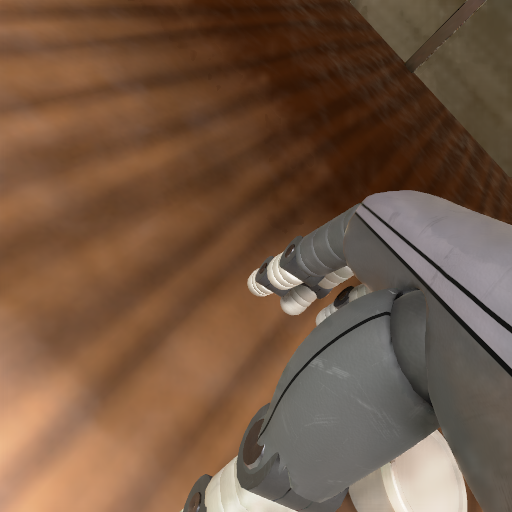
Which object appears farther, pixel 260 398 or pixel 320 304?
pixel 320 304

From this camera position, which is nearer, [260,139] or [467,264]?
[467,264]

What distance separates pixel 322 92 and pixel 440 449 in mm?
504

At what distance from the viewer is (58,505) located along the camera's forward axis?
0.19m

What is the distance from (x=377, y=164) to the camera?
23.25 inches

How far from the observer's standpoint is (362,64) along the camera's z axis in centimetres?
78.7

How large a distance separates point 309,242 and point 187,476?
16.3cm

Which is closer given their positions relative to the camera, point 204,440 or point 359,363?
point 359,363

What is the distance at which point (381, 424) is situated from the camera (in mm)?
74

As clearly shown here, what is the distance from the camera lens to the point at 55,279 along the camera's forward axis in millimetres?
242

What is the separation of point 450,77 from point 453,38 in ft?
0.40

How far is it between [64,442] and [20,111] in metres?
0.23

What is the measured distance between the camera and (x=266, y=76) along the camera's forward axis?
1.744 feet

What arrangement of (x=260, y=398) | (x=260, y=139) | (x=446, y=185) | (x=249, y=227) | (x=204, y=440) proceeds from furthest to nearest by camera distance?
(x=446, y=185), (x=260, y=139), (x=249, y=227), (x=260, y=398), (x=204, y=440)

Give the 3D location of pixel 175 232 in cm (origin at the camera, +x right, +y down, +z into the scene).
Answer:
(-6.3, -1.8, 31.3)

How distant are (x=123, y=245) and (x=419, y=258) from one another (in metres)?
0.24

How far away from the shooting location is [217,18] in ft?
1.76

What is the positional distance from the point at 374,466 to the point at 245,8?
2.194 ft

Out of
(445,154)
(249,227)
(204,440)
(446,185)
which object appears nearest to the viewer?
(204,440)

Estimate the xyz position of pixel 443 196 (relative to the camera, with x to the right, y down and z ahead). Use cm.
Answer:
(31.6, -10.0, 67.6)

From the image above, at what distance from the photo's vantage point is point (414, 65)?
958mm

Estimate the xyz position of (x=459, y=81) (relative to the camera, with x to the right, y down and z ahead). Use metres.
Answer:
(0.717, -0.615, 1.417)

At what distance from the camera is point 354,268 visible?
10.9 cm
